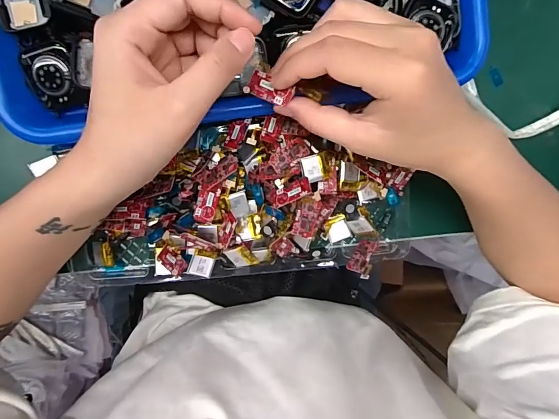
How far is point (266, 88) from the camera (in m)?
0.225
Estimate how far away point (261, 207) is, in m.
0.258
